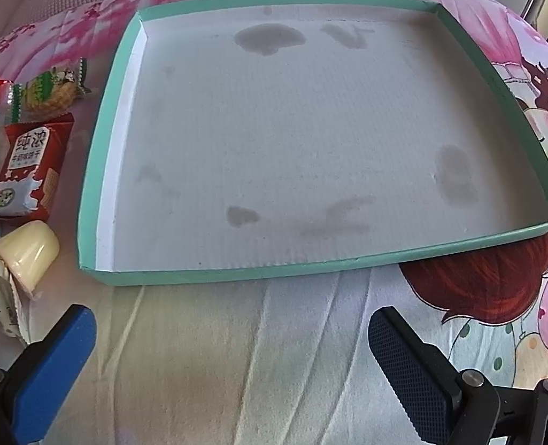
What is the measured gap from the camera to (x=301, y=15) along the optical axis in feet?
0.820

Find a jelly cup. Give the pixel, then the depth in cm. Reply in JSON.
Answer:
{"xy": [30, 251], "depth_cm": 14.3}

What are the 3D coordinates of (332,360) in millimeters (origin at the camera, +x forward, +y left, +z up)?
(148, -30, -66)

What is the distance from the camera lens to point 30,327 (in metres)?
0.148

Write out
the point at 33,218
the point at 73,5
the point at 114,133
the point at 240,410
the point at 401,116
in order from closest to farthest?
the point at 240,410, the point at 33,218, the point at 114,133, the point at 401,116, the point at 73,5

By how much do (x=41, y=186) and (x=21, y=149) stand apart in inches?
1.49

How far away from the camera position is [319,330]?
0.154m

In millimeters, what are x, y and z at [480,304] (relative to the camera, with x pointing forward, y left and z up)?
(155, -117, -46)

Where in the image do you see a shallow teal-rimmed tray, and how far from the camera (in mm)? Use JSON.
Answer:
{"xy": [100, 133], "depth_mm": 171}

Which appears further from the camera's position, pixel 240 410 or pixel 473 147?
pixel 473 147

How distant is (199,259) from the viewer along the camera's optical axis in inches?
6.64

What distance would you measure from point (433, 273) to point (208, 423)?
13.9 centimetres

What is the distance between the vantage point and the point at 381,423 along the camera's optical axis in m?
0.134

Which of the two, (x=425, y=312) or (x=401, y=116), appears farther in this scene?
(x=401, y=116)

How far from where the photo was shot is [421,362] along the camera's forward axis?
0.078 meters

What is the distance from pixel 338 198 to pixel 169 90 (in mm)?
143

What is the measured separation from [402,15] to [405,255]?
242mm

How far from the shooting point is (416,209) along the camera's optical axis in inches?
7.11

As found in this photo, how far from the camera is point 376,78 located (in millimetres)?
225
